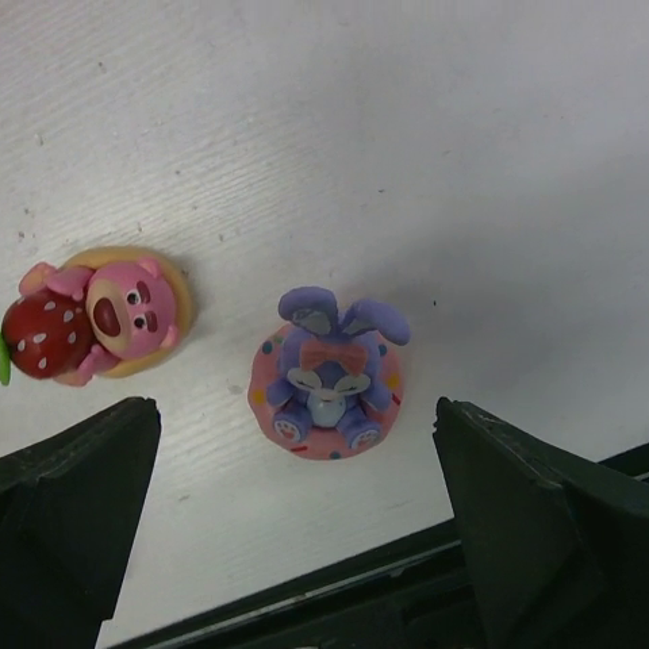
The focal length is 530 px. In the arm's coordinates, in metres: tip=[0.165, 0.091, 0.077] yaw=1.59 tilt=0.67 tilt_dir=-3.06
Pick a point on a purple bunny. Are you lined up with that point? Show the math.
Purple bunny: at (330, 352)
Where the gripper would land, going straight down: (293, 363)
Error right in the picture ≈ 0.012 m
Error up in the picture ≈ 0.006 m
Picture right, in the arm's axes = (cos(yaw), sin(yaw)) = (cos(1.59), sin(1.59)) = (-0.019, 1.000)
Picture up, in the arm's axes = (-sin(yaw), cos(yaw)) = (-1.000, -0.019)
Move = error right × picture right + error up × picture up = 0.012 × (-0.019, 1.000) + 0.006 × (-1.000, -0.019) = (-0.006, 0.012) m
New position = tip + move = (0.165, 0.091) + (-0.006, 0.012) = (0.159, 0.103) m
Distance to move = √((-0.006)² + 0.012²) = 0.013 m
Lined up (within 0.02 m)? 0.013 < 0.02, so yes
